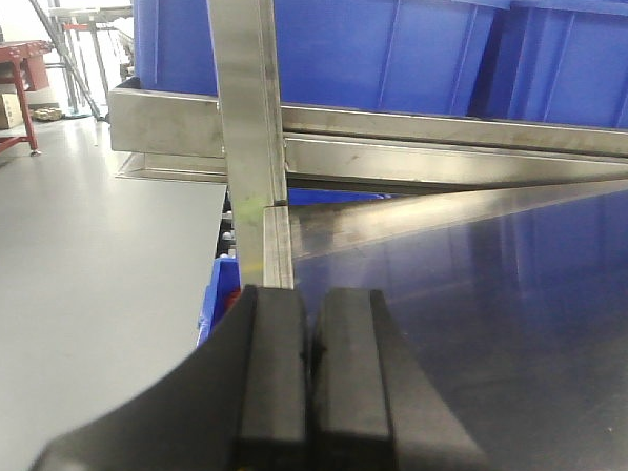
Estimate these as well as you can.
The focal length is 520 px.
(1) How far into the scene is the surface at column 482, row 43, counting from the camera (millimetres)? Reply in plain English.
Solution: From where the picture was taken, the surface at column 482, row 43 is about 658 mm away.
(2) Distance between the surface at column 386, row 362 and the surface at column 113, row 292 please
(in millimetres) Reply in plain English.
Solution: Taking depth into account, the surface at column 386, row 362 and the surface at column 113, row 292 are 1855 mm apart.
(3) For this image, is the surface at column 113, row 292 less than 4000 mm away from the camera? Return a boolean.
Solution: True
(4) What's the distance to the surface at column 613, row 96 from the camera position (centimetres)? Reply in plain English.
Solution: Measured from the camera, the surface at column 613, row 96 is 64.5 cm away.
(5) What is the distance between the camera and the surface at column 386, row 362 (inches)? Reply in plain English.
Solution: The surface at column 386, row 362 lies at roughly 3.6 in from the camera.
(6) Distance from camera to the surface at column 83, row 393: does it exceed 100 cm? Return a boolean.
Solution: True
